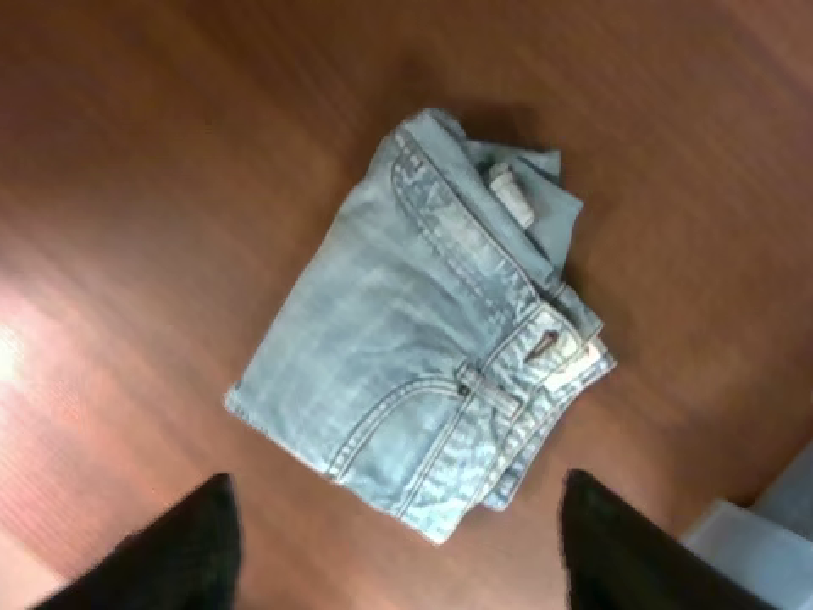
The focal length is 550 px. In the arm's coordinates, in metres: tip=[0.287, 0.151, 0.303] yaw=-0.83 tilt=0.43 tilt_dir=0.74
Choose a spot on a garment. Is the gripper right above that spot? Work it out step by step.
Garment: at (431, 354)
Spot straight below the gripper: (401, 346)
Offset right in the picture ≈ 0.020 m
Offset up in the picture ≈ -0.006 m
Picture right, in the arm's axes = (cos(yaw), sin(yaw)) = (cos(-0.83), sin(-0.83)) = (0.675, -0.738)
Picture up, in the arm's axes = (-sin(yaw), cos(yaw)) = (0.738, 0.675)
Move = offset right * picture right + offset up * picture up = 0.020 * (0.675, -0.738) + (-0.006) * (0.738, 0.675) = (0.009, -0.019) m
New position = tip + move = (0.287, 0.151) + (0.009, -0.019) = (0.296, 0.132) m
Length of the move = sqrt(0.009^2 + (-0.019)^2) = 0.021 m
Lined up (within 0.02 m)? 0.021 >= 0.02, so no
